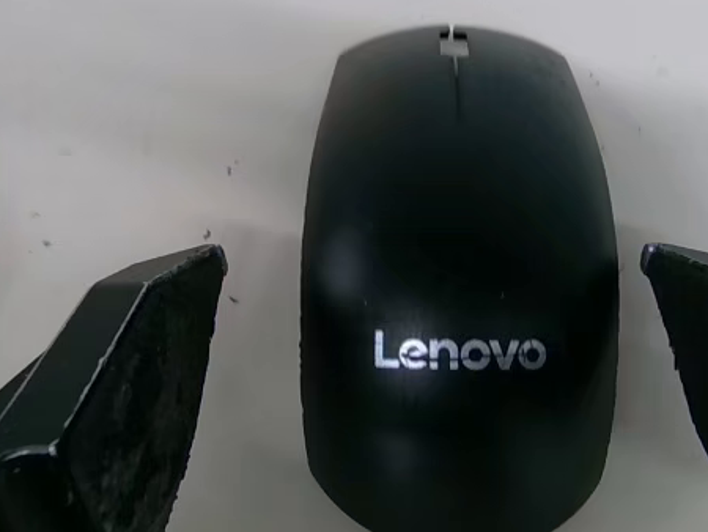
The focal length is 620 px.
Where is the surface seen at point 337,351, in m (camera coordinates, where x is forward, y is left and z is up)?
(0.096, 0.002, -0.013)

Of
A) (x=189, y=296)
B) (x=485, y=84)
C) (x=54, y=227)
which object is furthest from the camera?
(x=54, y=227)

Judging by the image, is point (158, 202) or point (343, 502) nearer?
point (343, 502)

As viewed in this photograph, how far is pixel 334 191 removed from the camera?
0.357 feet

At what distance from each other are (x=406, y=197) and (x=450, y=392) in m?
0.032

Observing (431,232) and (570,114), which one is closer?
(431,232)

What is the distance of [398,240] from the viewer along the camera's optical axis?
9.6cm

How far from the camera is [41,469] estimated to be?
5.6 cm

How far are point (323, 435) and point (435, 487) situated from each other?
0.062 feet

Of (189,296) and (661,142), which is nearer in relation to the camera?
(189,296)

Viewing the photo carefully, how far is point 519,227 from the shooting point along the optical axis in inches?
3.71

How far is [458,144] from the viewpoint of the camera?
0.341ft

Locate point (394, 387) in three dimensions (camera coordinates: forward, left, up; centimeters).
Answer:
(9.1, -0.6, -1.8)

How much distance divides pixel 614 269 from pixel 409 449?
4.4 cm

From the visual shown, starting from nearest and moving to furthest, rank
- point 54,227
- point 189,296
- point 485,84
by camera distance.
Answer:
1. point 189,296
2. point 485,84
3. point 54,227

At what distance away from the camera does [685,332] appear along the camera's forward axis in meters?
0.092

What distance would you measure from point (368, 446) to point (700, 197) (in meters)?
0.088

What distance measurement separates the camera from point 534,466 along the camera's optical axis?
0.301 feet

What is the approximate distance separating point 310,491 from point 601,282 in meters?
0.058

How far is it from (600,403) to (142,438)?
2.61 inches

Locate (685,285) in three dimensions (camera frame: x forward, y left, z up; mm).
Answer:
(91, -50, -3)

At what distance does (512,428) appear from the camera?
9.0 cm

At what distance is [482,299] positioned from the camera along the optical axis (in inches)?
3.56
